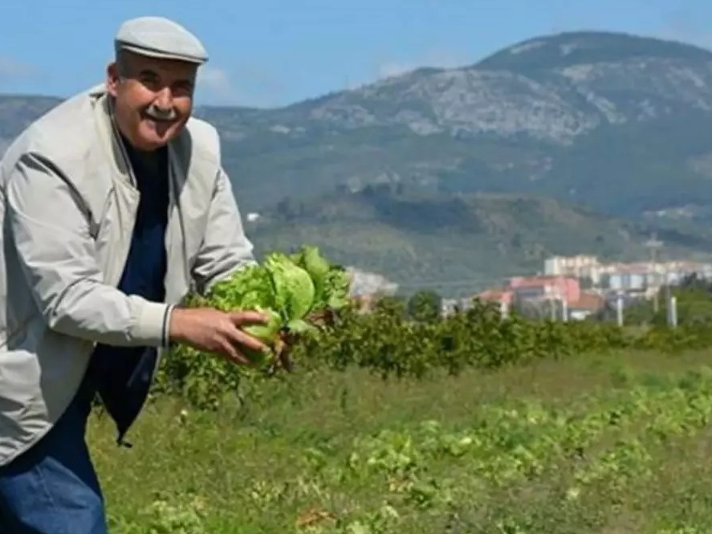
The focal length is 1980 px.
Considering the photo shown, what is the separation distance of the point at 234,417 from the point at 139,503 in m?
6.77

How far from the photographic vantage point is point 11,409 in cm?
524

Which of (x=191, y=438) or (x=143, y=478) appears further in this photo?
(x=191, y=438)

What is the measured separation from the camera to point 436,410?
1994 centimetres

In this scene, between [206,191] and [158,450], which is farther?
[158,450]

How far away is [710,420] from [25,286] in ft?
42.4

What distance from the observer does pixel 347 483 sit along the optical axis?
492 inches

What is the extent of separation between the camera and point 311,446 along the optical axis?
15407mm

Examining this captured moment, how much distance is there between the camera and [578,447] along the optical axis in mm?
14701

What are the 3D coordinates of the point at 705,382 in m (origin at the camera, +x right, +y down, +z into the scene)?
(4.42, 1.46, 25.05)

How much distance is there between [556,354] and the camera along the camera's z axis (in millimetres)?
35631

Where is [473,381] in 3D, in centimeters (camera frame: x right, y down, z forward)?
(151, 147, 2538)

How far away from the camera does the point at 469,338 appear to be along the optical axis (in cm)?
3121

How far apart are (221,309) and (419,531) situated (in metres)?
3.77

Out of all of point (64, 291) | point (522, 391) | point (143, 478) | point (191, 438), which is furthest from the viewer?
point (522, 391)

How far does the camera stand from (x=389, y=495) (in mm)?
11663

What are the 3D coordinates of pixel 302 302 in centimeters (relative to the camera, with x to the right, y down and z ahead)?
(-15, 10, 548)

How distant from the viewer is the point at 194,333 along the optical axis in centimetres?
506

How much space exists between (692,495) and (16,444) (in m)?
5.58

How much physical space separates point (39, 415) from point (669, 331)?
43466 millimetres

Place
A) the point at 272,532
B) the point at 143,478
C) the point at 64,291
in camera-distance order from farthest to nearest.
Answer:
the point at 143,478 → the point at 272,532 → the point at 64,291

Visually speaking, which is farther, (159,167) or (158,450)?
(158,450)

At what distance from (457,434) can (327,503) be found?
5678 millimetres
